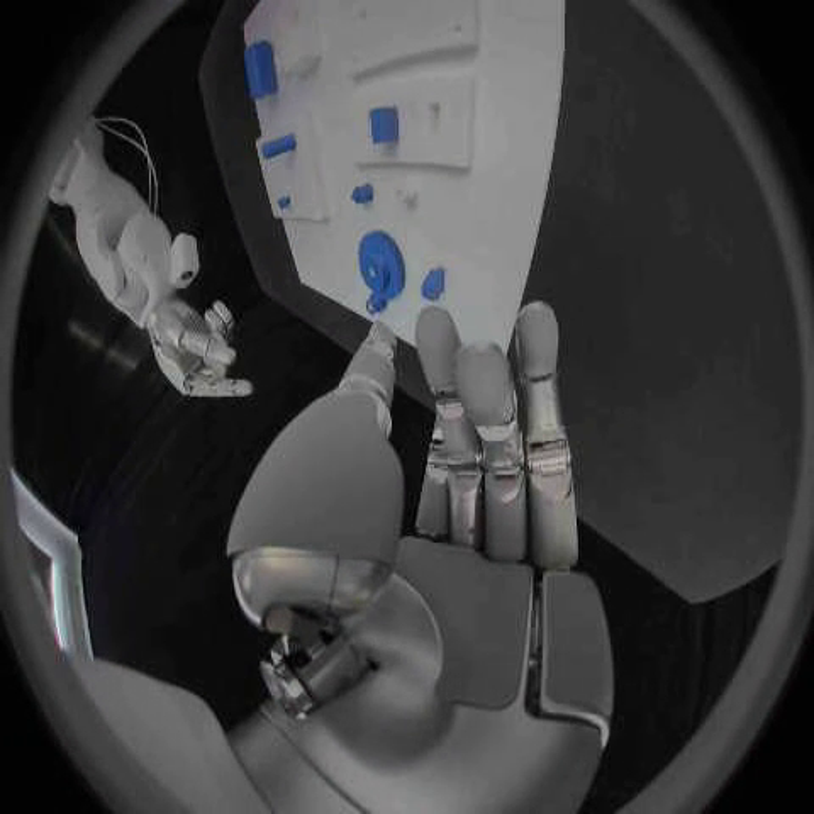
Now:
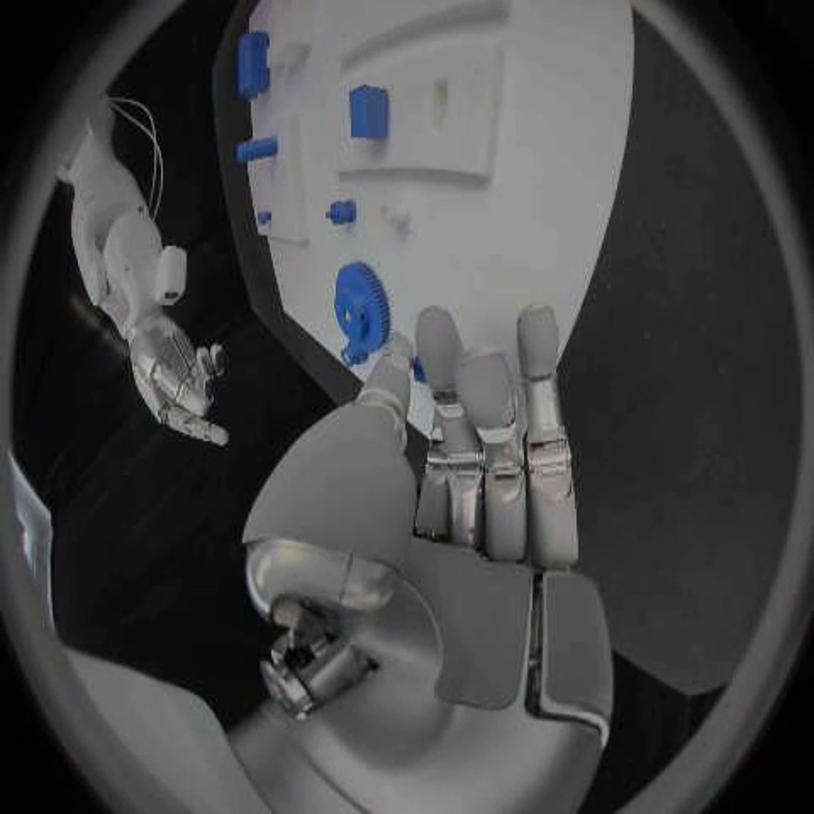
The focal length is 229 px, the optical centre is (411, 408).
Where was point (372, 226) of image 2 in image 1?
[387, 203]
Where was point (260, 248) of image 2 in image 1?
[273, 230]
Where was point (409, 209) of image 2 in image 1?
[416, 190]
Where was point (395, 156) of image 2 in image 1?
[404, 155]
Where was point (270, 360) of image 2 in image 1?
[281, 335]
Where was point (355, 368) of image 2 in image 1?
[376, 317]
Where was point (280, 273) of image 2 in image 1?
[298, 249]
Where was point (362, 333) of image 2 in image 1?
[383, 285]
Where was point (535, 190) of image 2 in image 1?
[499, 175]
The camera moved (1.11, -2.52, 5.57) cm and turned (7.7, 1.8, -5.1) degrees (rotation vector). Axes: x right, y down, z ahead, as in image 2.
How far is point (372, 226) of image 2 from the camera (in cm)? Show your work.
In image 1: (387, 203)
Lens distortion: too large to triangulate
Depth by eye: about 13.3 cm
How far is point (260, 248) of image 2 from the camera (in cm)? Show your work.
In image 1: (273, 230)
Lens distortion: too large to triangulate
Depth by eye: about 31.3 cm
